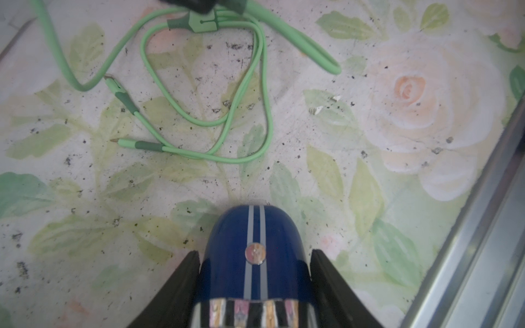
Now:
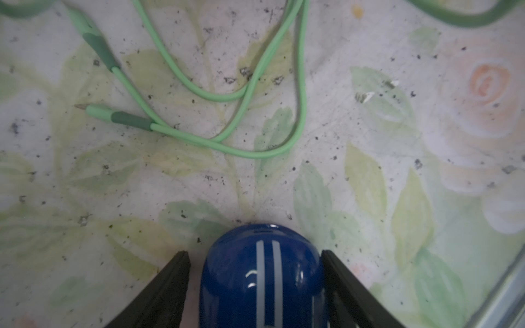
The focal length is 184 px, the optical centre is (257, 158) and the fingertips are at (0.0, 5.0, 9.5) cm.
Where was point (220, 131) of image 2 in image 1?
[211, 146]
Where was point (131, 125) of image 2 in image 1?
[148, 149]
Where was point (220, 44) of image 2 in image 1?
[208, 87]
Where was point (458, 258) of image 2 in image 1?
[407, 224]
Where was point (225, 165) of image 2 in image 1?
[217, 171]
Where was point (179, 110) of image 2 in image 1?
[181, 135]
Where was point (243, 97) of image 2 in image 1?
[226, 121]
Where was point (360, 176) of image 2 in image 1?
[319, 168]
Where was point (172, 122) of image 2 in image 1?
[177, 144]
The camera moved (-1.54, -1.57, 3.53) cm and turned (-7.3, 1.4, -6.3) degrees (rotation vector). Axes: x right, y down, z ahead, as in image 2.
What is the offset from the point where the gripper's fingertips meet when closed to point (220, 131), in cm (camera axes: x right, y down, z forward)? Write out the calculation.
Match in image 1: (211, 146)
Lens distortion: small, but non-square pixels can throw off triangulation
Depth by eye ~ 10.3 cm
Right of the camera = (x - centre x) * depth / focal length = (220 - 257) * 10.3 / 184 = -2.1 cm
Down from the camera = (y - centre y) * depth / focal length = (131 - 158) * 10.3 / 184 = -1.5 cm
Offset = (right, down, depth) - fingertips = (-2.1, -1.5, 10.3) - (0.0, 5.0, 9.5) = (-2.1, -6.5, 0.8) cm
Is that point where the fingertips would close? no
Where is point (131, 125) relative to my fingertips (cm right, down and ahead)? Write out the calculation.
Match in image 1: (148, 149)
Lens distortion: small
Without the rotation = (148, 149) rotated by (7.3, -1.4, 6.3) degrees = (143, 112)
Shift in y = 112 - 125 = -13 px
Pixels from centre = 112 - 158 = -46 px
Depth = (focal length * move down - pixels from centre * move ahead) / shift = (184 * (-1.57) - (-46) * 3.53) / (-13) = (-288.88 - (-162.38)) / (-13) = -126.5 / (-13) = 9.7 cm
Right of the camera ~ -6.7 cm
Down from the camera ~ -1.6 cm
Offset = (right, down, depth) - fingertips = (-6.7, -1.6, 9.7) - (0.0, 5.0, 9.5) = (-6.7, -6.6, 0.2) cm
Is that point where the fingertips would close? no
